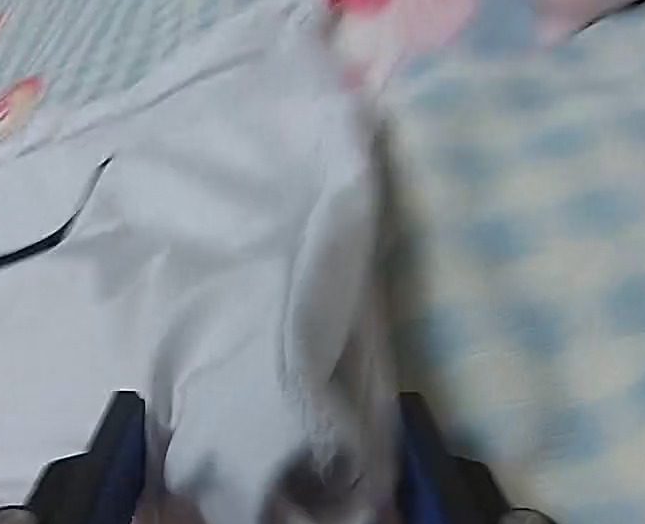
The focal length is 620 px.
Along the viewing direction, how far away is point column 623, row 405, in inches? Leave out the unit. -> 5.1
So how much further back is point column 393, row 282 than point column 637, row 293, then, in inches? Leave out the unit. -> 1.1
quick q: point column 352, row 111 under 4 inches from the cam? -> no
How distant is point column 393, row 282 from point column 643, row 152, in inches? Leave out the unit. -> 3.4
